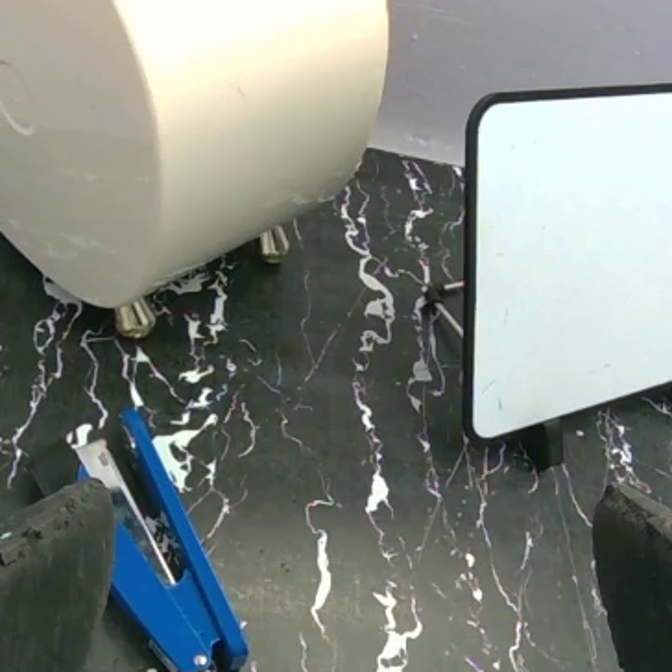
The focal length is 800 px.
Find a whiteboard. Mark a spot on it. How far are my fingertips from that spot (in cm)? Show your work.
Where the fingertips would meet: pixel (351, 500), depth ≈ 14.9 cm
Whiteboard: pixel (624, 180), depth ≈ 49.3 cm
Ahead = object depth − fingertip depth = 49.3 − 14.9 = 34.4 cm
Right of the fingertips ≈ 16.4 cm
Down from the fingertips ≈ -15.7 cm
Total distance = √(ahead² + right² + down²) = √(34.4² + 16.4² + (-15.7)²) = 41.2 cm
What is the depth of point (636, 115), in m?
0.480
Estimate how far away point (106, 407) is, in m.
0.472
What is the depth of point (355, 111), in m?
0.450
